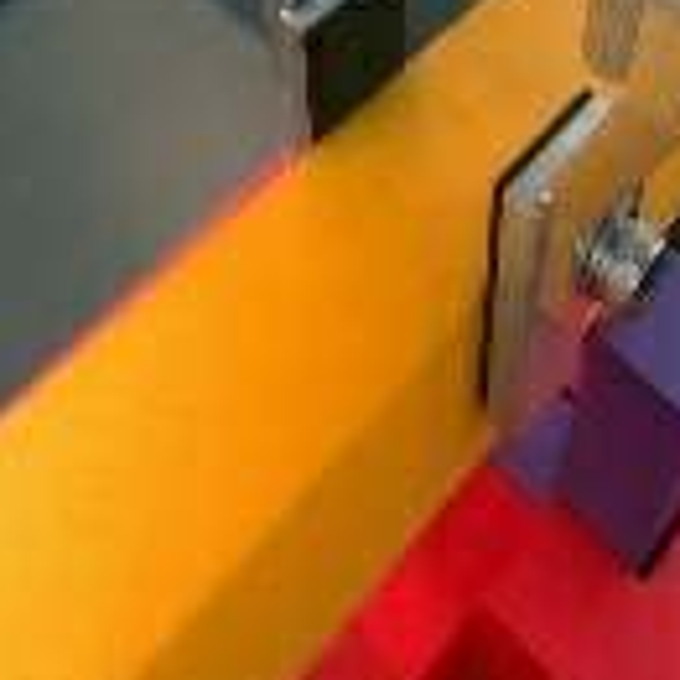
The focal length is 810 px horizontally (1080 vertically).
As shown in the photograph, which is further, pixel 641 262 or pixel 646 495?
pixel 646 495

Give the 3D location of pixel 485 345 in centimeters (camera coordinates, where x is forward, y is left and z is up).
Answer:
(12.6, -2.3, -0.1)

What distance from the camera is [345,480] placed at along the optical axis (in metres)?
0.11

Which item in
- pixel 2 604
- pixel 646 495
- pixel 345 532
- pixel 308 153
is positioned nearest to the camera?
pixel 2 604

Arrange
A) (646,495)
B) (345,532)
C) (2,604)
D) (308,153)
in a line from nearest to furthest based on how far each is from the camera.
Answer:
1. (2,604)
2. (345,532)
3. (308,153)
4. (646,495)

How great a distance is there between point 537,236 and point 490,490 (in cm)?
14.5

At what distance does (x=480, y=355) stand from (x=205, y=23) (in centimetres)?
33.6

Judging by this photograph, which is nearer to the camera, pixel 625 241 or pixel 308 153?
pixel 625 241

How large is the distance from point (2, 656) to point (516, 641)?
150 mm

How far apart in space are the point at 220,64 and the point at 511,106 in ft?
0.96

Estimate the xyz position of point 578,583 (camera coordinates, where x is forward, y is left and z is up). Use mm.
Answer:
(216, -66, -50)

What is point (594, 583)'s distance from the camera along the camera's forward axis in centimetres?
21.6

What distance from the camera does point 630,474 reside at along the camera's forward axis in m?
0.20

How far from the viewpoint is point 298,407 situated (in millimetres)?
110

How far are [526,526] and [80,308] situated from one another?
199mm

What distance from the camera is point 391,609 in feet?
0.74

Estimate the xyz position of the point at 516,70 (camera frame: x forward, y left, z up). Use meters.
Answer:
(0.147, -0.031, 0.036)

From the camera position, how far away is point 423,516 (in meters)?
0.14

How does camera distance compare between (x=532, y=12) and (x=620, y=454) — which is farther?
(x=620, y=454)

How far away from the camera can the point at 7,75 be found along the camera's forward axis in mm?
412

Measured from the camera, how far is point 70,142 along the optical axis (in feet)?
1.27

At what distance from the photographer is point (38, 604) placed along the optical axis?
96 mm
